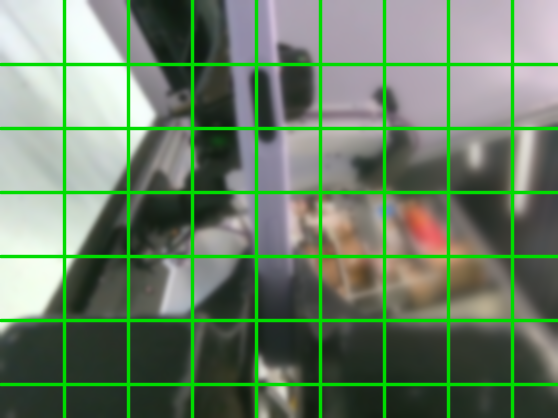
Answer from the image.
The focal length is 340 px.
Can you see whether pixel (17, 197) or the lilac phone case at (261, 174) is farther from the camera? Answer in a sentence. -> Of the pair pixel (17, 197) and the lilac phone case at (261, 174), the one farther out is pixel (17, 197).
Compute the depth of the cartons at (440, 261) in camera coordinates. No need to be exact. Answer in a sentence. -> In this image, the depth of the cartons at (440, 261) is roughly 445 centimetres.
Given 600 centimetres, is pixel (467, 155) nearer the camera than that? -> Yes.
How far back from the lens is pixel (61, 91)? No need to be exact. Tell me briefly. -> The z-distance from the camera to pixel (61, 91) is 45 centimetres.
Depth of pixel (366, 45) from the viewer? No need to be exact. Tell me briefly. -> Measured from the camera, pixel (366, 45) is 71 centimetres away.
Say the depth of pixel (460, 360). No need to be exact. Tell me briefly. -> The range from the camera to pixel (460, 360) is 3 centimetres.
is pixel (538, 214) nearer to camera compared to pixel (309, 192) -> No.
